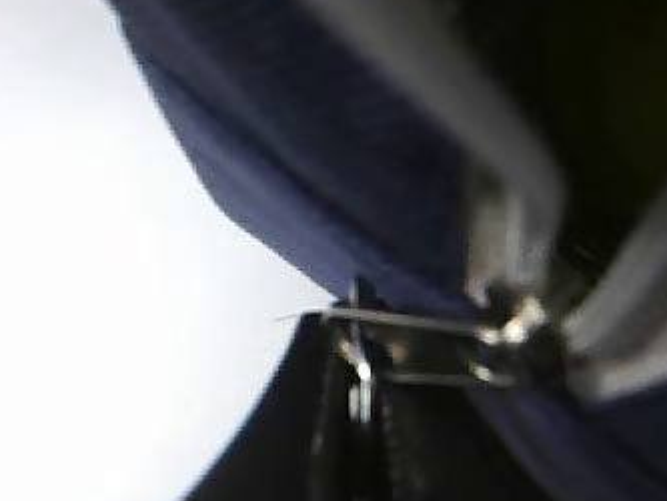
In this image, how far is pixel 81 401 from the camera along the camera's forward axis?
7.69 inches

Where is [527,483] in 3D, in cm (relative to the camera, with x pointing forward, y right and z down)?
(8.2, 1.6, 1.9)

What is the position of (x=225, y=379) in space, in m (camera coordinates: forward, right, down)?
(0.194, -0.021, 0.025)

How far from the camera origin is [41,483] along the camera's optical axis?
0.19 metres

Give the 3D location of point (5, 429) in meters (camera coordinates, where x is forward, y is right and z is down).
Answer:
(0.195, -0.063, 0.034)

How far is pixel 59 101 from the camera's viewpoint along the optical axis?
21.6 cm

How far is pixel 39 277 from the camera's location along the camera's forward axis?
20.4cm

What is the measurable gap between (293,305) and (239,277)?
0.01 meters

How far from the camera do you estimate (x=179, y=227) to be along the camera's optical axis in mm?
205

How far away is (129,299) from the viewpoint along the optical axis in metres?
0.20

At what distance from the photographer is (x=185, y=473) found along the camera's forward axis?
0.19m

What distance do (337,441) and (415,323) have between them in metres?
0.03

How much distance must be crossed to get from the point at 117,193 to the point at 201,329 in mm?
35

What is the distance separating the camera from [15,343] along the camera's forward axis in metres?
0.20

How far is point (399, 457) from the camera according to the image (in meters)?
0.09
